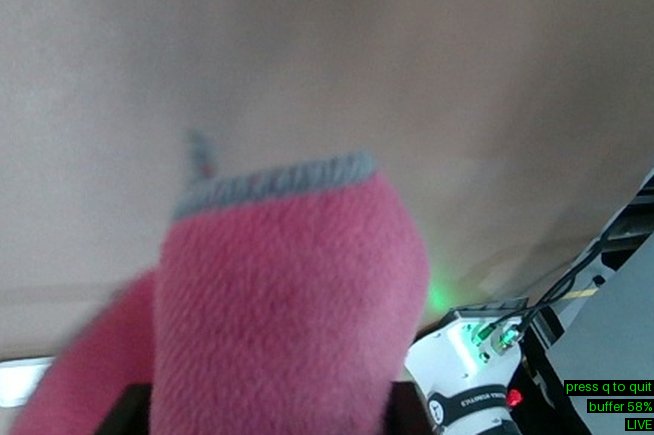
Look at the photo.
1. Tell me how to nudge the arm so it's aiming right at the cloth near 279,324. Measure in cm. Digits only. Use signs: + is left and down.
(-0.3, -3.6)
